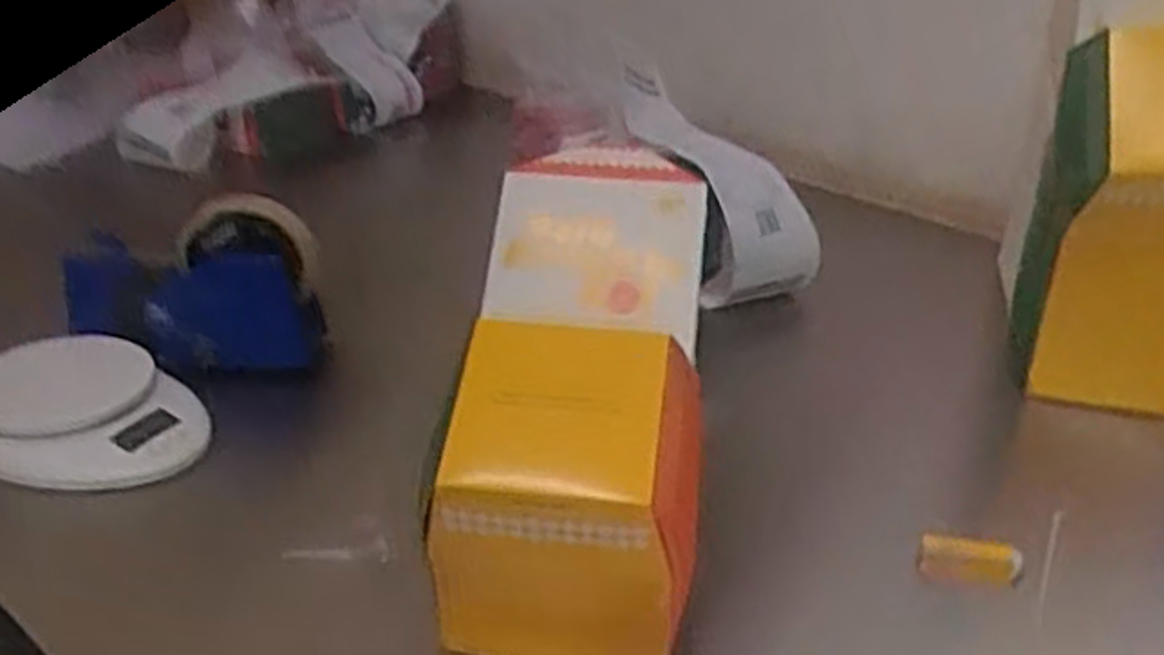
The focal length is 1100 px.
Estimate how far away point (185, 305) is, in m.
0.69
